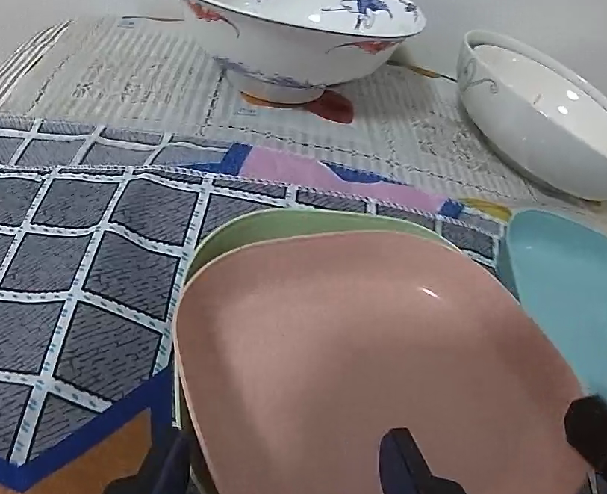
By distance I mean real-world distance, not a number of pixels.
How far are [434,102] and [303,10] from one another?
5.48 inches

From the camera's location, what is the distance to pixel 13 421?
124 mm

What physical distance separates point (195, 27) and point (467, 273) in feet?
0.72

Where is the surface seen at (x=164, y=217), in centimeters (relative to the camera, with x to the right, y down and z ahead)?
(-6.5, -1.5, 21.0)

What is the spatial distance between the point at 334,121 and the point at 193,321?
0.21 metres

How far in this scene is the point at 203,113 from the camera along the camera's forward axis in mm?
290

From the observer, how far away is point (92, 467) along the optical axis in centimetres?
12.8

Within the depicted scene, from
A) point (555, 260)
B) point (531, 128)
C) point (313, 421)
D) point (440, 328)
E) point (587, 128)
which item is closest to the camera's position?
point (313, 421)

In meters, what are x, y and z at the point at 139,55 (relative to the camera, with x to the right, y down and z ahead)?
(-0.126, -0.157, 0.329)

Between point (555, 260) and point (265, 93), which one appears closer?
point (555, 260)

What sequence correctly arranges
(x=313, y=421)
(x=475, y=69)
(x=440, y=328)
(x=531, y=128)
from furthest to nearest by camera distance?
(x=475, y=69), (x=531, y=128), (x=440, y=328), (x=313, y=421)

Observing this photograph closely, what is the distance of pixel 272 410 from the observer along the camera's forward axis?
0.15m

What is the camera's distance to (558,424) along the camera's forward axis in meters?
0.15

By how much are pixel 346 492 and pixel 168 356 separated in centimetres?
8.6

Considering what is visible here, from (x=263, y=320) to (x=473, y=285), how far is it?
0.305 ft

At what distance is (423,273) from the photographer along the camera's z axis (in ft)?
0.65

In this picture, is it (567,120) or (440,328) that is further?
(567,120)

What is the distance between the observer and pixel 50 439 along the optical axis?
0.13m

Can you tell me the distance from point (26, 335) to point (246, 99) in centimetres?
22.3

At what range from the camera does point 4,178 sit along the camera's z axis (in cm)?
21.1

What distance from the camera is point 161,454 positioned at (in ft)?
0.32

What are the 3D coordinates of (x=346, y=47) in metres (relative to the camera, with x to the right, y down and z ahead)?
(0.026, -0.118, 0.252)

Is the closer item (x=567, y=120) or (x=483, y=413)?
(x=483, y=413)
